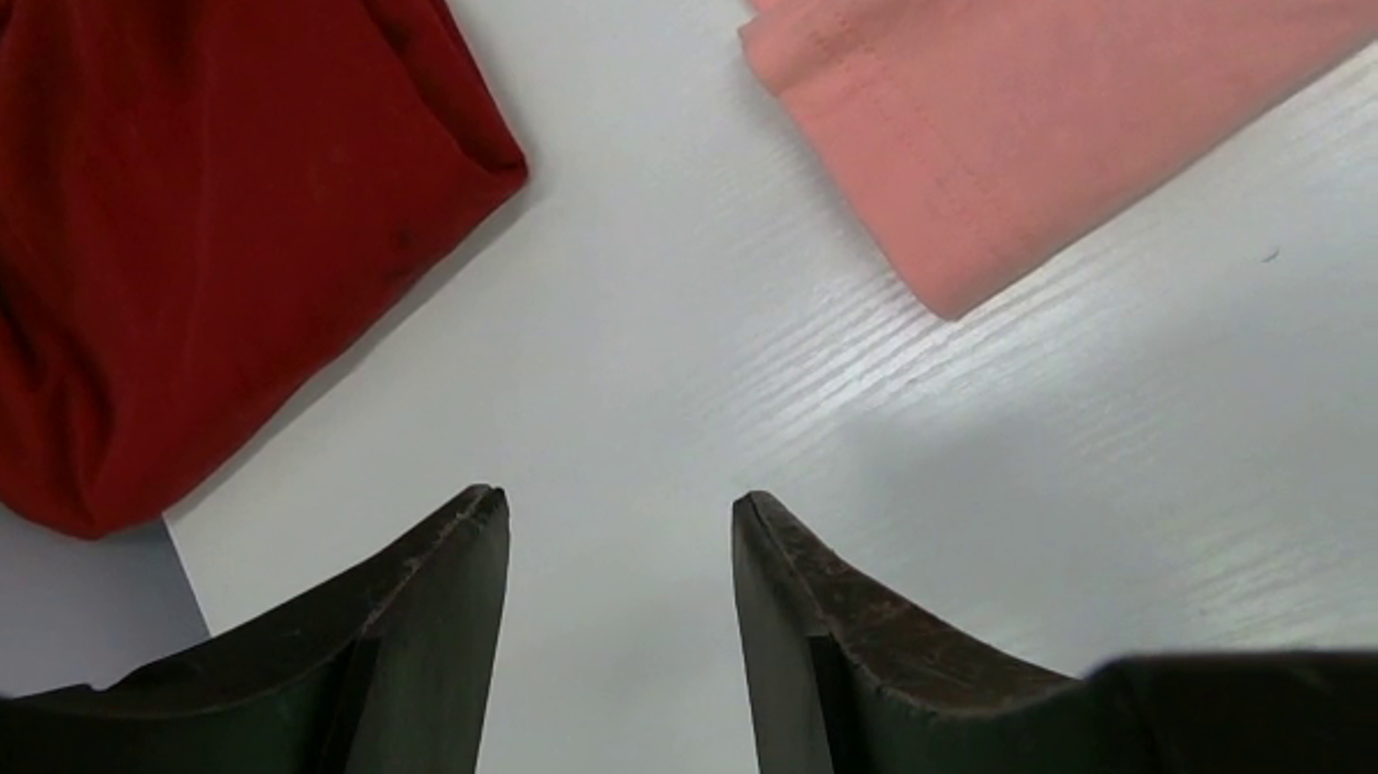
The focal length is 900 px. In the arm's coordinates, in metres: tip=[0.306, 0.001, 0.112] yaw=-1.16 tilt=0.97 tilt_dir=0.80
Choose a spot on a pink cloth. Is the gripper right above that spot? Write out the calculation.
Pink cloth: at (1005, 33)
Spot straight below the gripper: (804, 458)
Offset right in the picture ≈ 0.050 m
Offset up in the picture ≈ 0.098 m
Picture right, in the arm's axes = (cos(yaw), sin(yaw)) = (cos(-1.16), sin(-1.16)) = (0.399, -0.917)
Picture up, in the arm's axes = (-sin(yaw), cos(yaw)) = (0.917, 0.399)
Move = offset right · picture right + offset up · picture up = 0.050 · (0.399, -0.917) + 0.098 · (0.917, 0.399) = (0.110, -0.007) m
Target = tip + move = (0.306, 0.001) + (0.110, -0.007) = (0.416, -0.006) m
Distance to move = √(0.110² + (-0.007)²) = 0.110 m
Lined up (within 0.02 m)? 0.110 ≥ 0.02, so no
